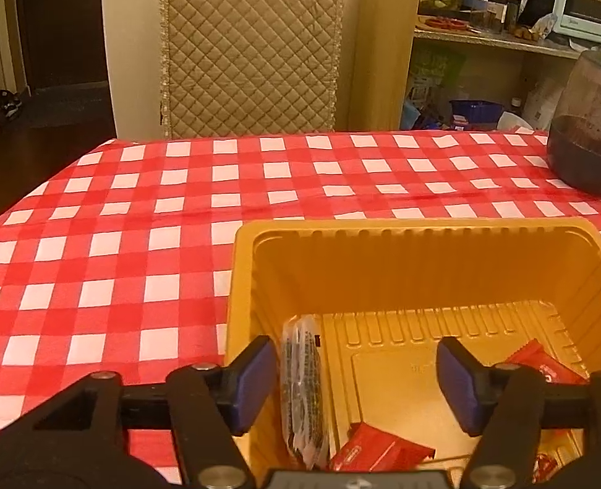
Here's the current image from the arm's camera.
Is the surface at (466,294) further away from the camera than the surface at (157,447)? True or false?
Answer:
true
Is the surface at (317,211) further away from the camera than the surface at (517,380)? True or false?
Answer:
true
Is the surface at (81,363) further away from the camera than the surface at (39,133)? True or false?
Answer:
false
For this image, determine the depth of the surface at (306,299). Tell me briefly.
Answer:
Estimated at 326 millimetres.
